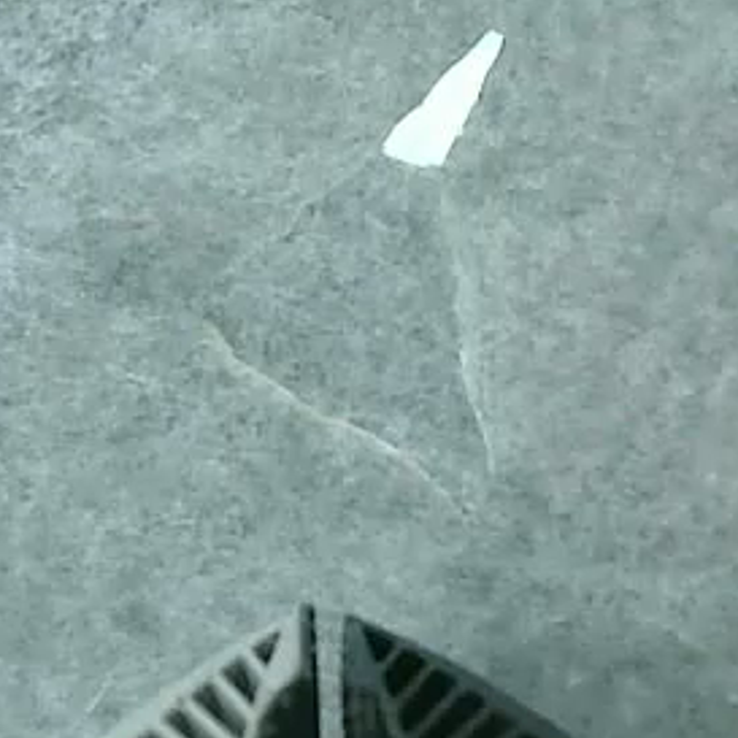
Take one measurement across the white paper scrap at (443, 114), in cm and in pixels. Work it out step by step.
Physical size ≈ 2.5 cm
Opposite edges: (404, 164), (505, 37)
Apparent size = √((505 − 404)² + (164 − 37)²) = 162 px
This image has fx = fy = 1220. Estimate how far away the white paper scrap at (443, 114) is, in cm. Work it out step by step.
Distance from the camera = focal length × physical size ÷ apparent size = 1220 × 2.5 ÷ 162 = 18.8 cm
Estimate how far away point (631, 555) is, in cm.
16.0
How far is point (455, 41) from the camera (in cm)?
18.2
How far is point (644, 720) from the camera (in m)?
0.154
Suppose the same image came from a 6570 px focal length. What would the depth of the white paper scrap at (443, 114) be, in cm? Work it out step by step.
Distance from the camera = focal length × physical size ÷ apparent size = 6570 × 2.5 ÷ 162 = 101.4 cm
